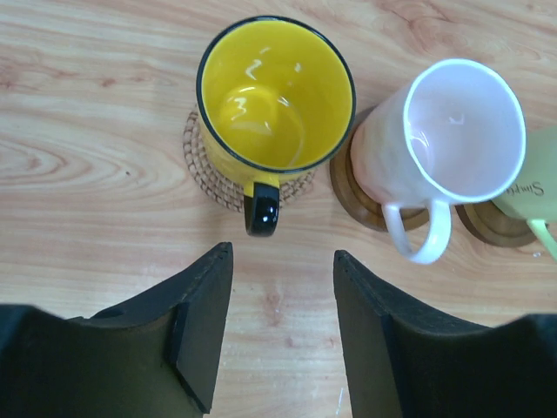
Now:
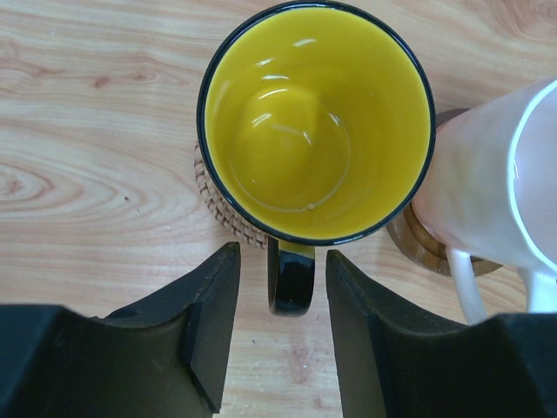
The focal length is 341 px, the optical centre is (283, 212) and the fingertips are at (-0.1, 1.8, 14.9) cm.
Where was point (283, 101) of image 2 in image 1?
[252, 94]
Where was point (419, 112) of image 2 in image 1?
[344, 89]
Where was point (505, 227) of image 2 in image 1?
[408, 166]
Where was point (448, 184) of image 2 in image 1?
[374, 147]
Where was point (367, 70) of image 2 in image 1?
[311, 65]
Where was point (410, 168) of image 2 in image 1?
[340, 126]
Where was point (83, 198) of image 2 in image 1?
[92, 172]
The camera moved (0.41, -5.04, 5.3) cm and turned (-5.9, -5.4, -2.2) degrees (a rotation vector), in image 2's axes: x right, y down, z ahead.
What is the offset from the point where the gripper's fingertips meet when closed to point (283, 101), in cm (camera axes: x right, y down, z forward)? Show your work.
Same point in image 1: (252, 94)
Lens distortion: small
Corrected for the turn = (252, 94) rotated by (5.9, 5.4, 2.2) degrees = (289, 53)
Disparity in y = 53 - 101 = -48 px
Pixels from centre = 53 - 212 = -159 px
Depth = (focal length * move down - pixels from centre * move ahead) / disparity = (341 * (-5.04) - (-159) * 5.3) / (-48) = (-1718.64 - (-842.7)) / (-48) = -875.94 / (-48) = 18.2 cm
Right of the camera = (x - centre x) * depth / focal length = (283 - 283) * 18.2 / 341 = 0.0 cm
Down from the camera = (y - centre y) * depth / focal length = (101 - 212) * 18.2 / 341 = -5.9 cm
From the fingertips = (right, down, depth) - fingertips = (0.0, -5.9, 18.2) - (-0.1, 1.8, 14.9) = (0.1, -7.7, 3.3) cm
Would the fingertips close on that exact spot? no
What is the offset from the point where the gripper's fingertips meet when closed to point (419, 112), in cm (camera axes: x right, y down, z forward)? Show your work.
Same point in image 1: (344, 89)
Lens distortion: small
Corrected for the turn = (344, 89) rotated by (5.9, 5.4, 2.2) degrees = (387, 47)
Disparity in y = 47 - 112 = -65 px
Pixels from centre = 47 - 212 = -165 px
Depth = (focal length * move down - pixels from centre * move ahead) / disparity = (341 * (-5.04) - (-165) * 5.3) / (-65) = (-1718.64 - (-874.5)) / (-65) = -844.14 / (-65) = 13.0 cm
Right of the camera = (x - centre x) * depth / focal length = (419 - 283) * 13.0 / 341 = 5.2 cm
Down from the camera = (y - centre y) * depth / focal length = (112 - 212) * 13.0 / 341 = -3.8 cm
From the fingertips = (right, down, depth) - fingertips = (5.2, -3.8, 13.0) - (-0.1, 1.8, 14.9) = (5.3, -5.6, -1.9) cm
Would the fingertips close on that exact spot? no
